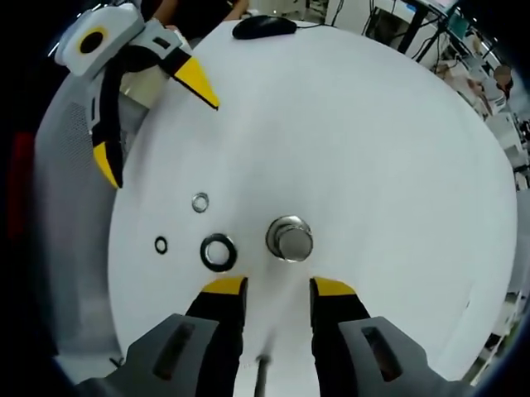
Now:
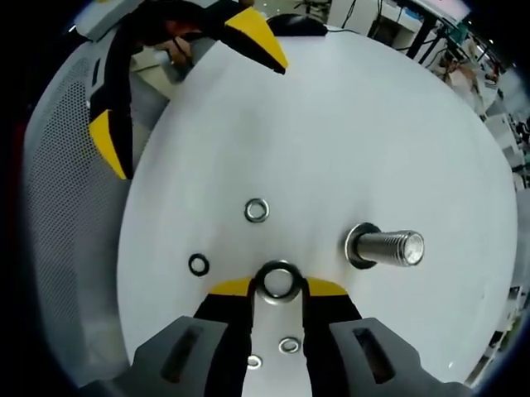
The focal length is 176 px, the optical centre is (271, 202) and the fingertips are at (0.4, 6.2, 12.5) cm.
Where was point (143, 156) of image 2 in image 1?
[129, 159]
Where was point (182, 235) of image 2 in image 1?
[155, 225]
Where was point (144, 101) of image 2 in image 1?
[130, 116]
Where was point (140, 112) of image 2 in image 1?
[126, 123]
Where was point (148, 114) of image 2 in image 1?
[133, 124]
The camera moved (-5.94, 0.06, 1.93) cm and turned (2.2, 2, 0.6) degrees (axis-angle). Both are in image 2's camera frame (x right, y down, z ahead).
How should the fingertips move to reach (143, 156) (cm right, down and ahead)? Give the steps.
Match in image 1: (129, 159)
Lens distortion: too large to triangulate
Depth by eye ≈ 15.0 cm
Right of the camera ≈ -13.9 cm
Down from the camera ≈ -5.0 cm
From the fingertips = (right, down, depth) - fingertips = (-13.9, -5.0, 15.0) - (0.4, 6.2, 12.5) = (-14.3, -11.2, 2.5) cm
Between the fingers? no
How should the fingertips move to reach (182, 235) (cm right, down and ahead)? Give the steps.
Match in image 1: (155, 225)
Lens distortion: too large to triangulate
Depth by eye ≈ 13.4 cm
Right of the camera ≈ -7.5 cm
Down from the camera ≈ 2.8 cm
From the fingertips = (right, down, depth) - fingertips = (-7.5, 2.8, 13.4) - (0.4, 6.2, 12.5) = (-7.9, -3.4, 0.9) cm
Between the fingers? no
